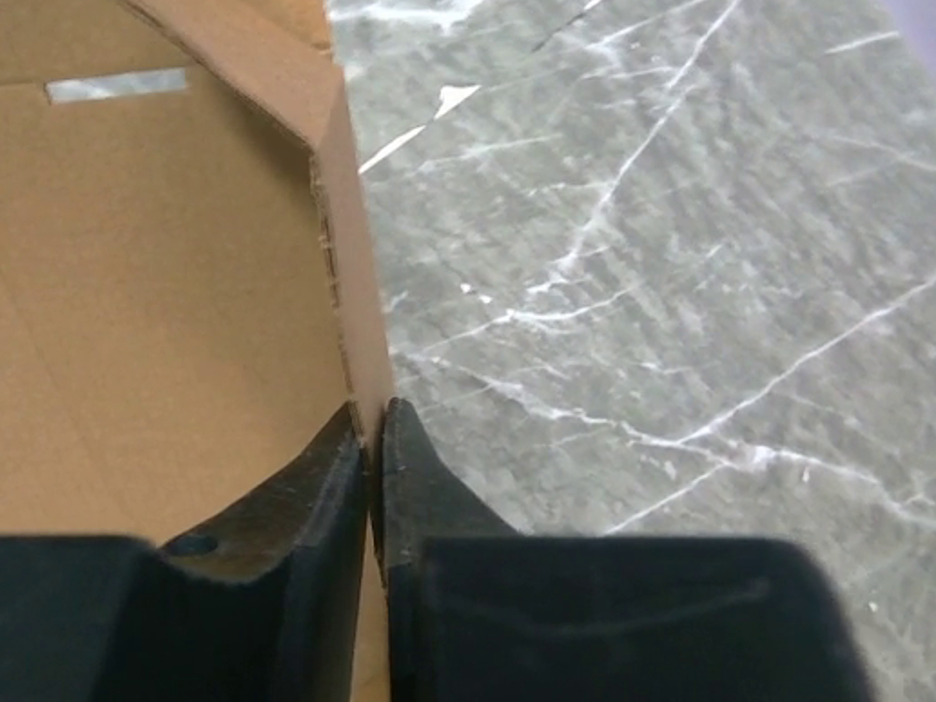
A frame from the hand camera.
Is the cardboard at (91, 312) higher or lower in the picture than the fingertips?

In the picture, the cardboard at (91, 312) appears higher than the fingertips.

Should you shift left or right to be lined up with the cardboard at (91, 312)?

It's left for the cardboard at (91, 312).

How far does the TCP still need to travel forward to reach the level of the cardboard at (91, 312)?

About 28 millimetres.

